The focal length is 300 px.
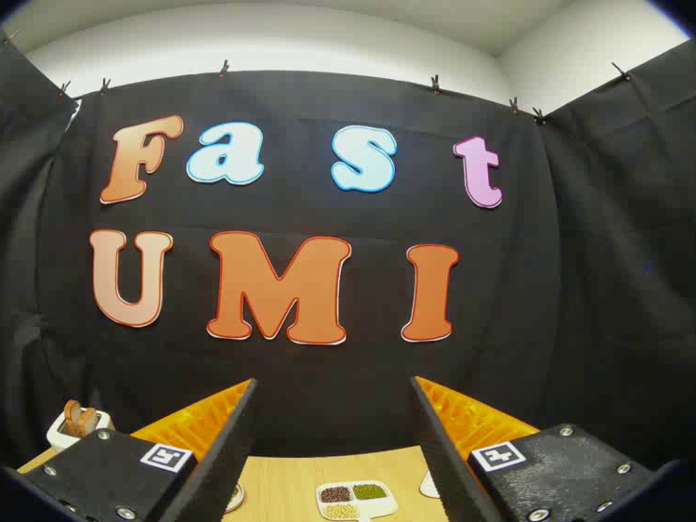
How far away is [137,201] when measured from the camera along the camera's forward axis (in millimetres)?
700

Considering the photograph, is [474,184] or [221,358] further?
[474,184]

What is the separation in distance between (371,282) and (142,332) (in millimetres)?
641

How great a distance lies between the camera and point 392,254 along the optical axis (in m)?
0.774

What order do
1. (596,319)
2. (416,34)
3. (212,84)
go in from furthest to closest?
1. (416,34)
2. (212,84)
3. (596,319)

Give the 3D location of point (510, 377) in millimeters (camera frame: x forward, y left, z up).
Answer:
(793, -512, -419)

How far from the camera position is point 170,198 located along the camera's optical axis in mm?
713

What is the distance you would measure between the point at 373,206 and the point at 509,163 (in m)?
0.530

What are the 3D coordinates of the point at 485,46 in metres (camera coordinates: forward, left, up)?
(1.306, -0.894, 1.553)

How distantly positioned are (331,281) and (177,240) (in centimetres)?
42.3

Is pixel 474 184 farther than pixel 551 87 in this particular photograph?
No

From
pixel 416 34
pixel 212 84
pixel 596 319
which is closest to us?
pixel 596 319

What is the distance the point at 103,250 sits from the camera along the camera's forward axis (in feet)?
2.213

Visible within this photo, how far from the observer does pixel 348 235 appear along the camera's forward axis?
76.2 cm

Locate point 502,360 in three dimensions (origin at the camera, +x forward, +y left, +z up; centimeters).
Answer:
(79.3, -46.8, -34.7)

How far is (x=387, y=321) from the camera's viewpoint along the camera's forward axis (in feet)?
2.481

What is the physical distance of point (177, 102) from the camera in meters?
0.739

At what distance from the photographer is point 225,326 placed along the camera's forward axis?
70.1cm

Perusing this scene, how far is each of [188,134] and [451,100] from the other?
85.8 centimetres

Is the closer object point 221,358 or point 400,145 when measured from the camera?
point 221,358

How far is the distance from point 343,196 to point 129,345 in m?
0.765

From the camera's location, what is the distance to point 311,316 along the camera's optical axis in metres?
0.731

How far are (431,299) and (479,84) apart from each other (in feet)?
4.334
